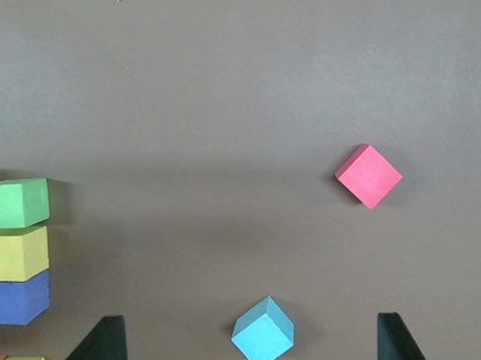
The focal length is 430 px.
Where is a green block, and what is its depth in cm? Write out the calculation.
Position in the image: (11, 203)
Endpoints: (12, 181), (16, 228)
Size in pixels = √((16 − 12)² + (228 − 181)²) = 47 px
Physical size ≈ 6.2 cm
Depth = focal length × physical size / size in pixels = 430 × 6.2 / 47 = 56.7 cm
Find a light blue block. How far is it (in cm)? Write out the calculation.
Position in the image: (262, 336)
Endpoints: (241, 352), (286, 316)
Size in pixels = √((286 − 241)² + (352 − 316)²) = 58 px
Physical size ≈ 7.8 cm
Depth = focal length × physical size / size in pixels = 430 × 7.8 / 58 = 57.8 cm
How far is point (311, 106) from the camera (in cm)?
59.7
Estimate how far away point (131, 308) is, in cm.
63.1
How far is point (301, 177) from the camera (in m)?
0.605
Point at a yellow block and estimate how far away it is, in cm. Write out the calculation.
Position in the image: (14, 253)
Endpoints: (12, 229), (17, 280)
Size in pixels = √((17 − 12)² + (280 − 229)²) = 51 px
Physical size ≈ 6.8 cm
Depth = focal length × physical size / size in pixels = 430 × 6.8 / 51 = 57.3 cm
